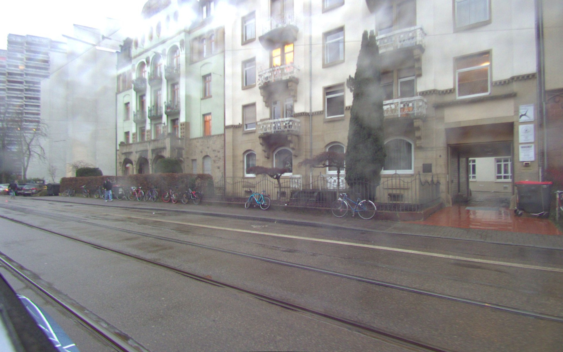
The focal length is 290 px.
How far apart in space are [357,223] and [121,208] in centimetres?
1416

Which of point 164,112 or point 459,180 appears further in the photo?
point 164,112

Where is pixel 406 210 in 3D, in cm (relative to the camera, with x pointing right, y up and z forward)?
(474, -126, 1075)

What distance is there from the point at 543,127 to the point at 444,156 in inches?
150

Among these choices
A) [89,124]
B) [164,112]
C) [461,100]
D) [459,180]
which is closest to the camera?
[461,100]

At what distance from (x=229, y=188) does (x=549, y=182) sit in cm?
1908

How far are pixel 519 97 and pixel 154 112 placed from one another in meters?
29.9

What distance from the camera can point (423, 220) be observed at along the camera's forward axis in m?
10.4

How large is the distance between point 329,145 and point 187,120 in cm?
1482

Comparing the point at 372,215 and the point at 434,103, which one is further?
the point at 434,103

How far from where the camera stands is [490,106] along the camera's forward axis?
1347 centimetres

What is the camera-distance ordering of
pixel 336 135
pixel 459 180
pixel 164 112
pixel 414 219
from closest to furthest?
pixel 414 219 < pixel 336 135 < pixel 459 180 < pixel 164 112

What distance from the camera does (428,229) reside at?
8928 mm

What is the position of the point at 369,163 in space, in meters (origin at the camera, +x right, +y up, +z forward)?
(3.64, 0.42, 11.50)

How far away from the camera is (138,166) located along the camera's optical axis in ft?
98.5

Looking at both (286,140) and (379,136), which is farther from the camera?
(286,140)

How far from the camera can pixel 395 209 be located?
35.2 ft

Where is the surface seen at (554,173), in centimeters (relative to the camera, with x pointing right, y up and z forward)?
(1076, 5, 1136)

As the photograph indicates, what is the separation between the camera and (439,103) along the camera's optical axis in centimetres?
1483

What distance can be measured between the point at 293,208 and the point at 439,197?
7.11 metres

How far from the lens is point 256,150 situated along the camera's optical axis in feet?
74.1

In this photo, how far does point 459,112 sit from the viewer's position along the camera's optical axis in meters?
14.2

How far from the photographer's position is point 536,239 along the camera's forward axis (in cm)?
848
